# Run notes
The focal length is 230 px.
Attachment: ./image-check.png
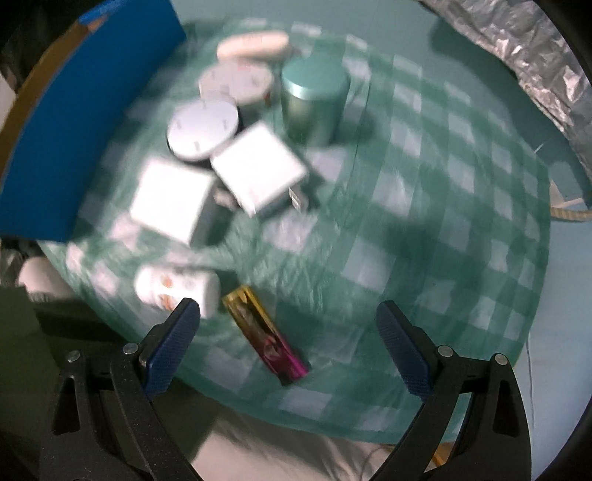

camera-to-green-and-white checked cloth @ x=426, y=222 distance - 6.3 in.
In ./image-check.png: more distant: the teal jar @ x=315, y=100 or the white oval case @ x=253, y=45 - The white oval case.
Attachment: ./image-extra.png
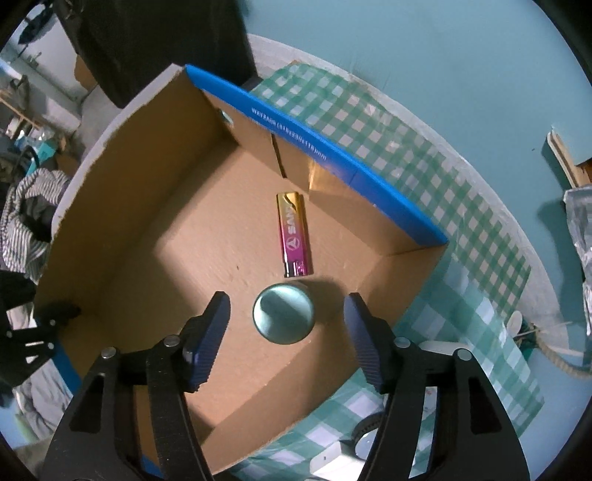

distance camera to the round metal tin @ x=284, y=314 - 5.7 in.
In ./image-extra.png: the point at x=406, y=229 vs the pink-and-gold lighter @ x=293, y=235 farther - The pink-and-gold lighter @ x=293, y=235.
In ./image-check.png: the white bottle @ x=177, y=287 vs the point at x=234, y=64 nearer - The white bottle @ x=177, y=287.
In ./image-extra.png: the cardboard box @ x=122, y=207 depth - 7.2 in.
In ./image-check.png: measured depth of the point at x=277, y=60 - 6.5 in.
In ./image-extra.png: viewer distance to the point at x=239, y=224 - 8.7 in.
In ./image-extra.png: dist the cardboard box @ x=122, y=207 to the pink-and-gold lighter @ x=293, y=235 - 6.8 in.
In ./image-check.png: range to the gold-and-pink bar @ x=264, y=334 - 5.9 in.
